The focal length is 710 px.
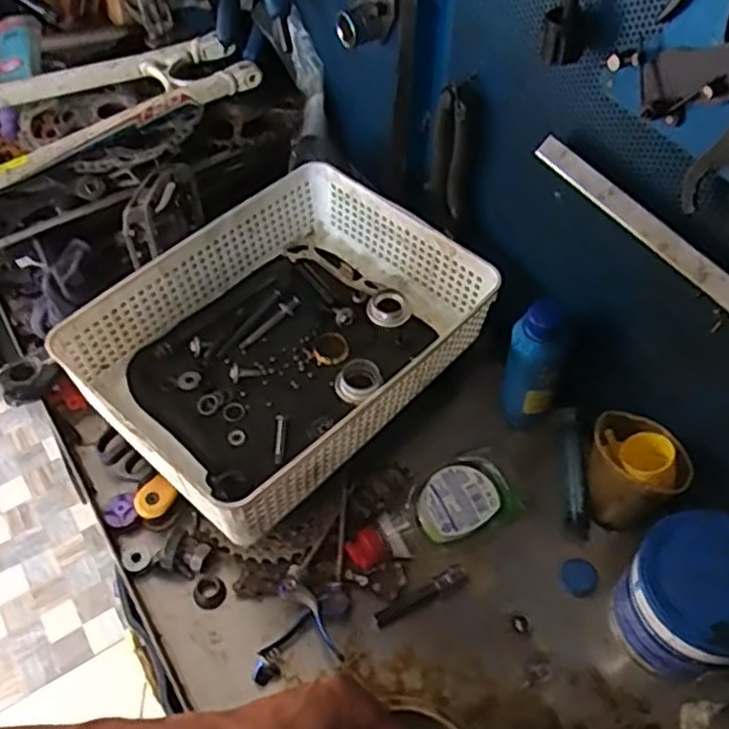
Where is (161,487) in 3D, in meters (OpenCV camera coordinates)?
(-0.176, 0.106, 0.616)

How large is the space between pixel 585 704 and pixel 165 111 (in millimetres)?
683

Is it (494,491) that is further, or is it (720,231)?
(494,491)

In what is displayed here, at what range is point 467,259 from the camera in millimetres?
657

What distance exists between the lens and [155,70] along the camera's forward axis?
0.798 meters

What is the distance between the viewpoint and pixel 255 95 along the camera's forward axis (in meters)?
0.814

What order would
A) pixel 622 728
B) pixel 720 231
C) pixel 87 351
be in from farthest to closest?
pixel 87 351
pixel 622 728
pixel 720 231

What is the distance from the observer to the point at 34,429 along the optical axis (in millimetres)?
1669

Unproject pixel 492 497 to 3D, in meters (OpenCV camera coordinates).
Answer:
(0.108, 0.112, 0.599)

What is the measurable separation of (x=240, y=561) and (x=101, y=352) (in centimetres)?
22.8

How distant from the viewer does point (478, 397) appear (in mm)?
720

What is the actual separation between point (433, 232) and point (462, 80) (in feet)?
0.448

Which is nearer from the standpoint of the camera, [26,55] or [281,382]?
[281,382]

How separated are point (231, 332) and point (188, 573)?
0.742 feet

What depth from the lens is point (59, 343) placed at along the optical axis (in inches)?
23.74

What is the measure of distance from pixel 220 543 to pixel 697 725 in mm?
394

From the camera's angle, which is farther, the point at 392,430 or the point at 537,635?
the point at 392,430

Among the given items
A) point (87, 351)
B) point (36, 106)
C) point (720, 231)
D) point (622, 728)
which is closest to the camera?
point (720, 231)

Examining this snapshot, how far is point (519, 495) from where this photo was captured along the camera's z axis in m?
0.625

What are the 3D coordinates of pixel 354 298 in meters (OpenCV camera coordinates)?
(-0.010, -0.065, 0.706)

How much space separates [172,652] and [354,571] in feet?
0.514

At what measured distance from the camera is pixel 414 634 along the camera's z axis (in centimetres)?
57.2

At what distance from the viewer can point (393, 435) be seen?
674 millimetres
